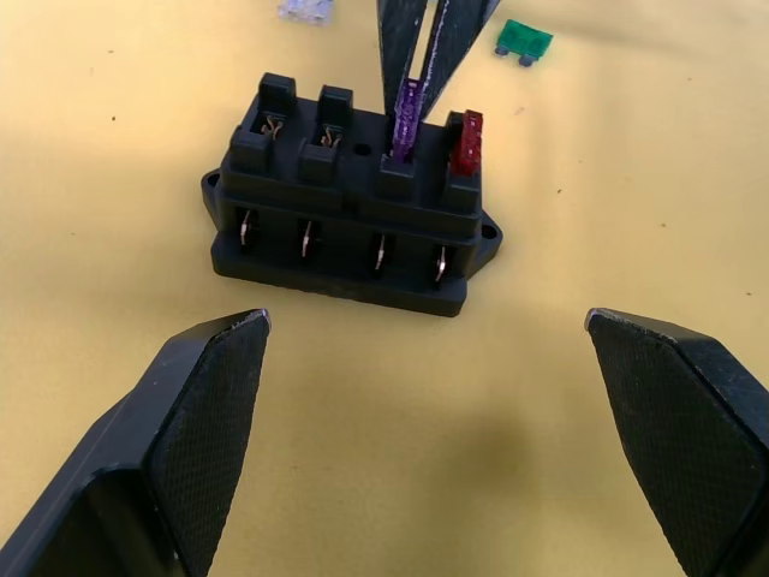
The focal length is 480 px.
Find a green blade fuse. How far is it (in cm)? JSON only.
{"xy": [523, 40], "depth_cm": 18.6}
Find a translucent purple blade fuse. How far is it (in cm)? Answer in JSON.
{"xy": [407, 119], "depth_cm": 11.5}
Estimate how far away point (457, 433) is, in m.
0.112
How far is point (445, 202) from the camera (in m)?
0.111
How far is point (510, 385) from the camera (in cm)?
11.9
